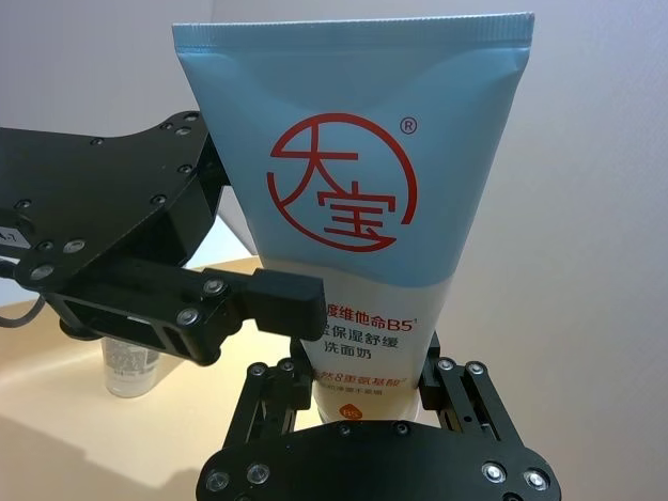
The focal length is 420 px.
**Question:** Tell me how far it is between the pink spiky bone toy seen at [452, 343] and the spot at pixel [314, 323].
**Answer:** This photo doesn't show any pink spiky bone toy.

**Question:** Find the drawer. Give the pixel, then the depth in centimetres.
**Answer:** I don't see any drawer in this image.

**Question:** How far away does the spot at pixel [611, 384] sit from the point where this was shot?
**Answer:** Around 30.8 cm.

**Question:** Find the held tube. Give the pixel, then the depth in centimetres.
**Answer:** [358, 186], 10.5 cm

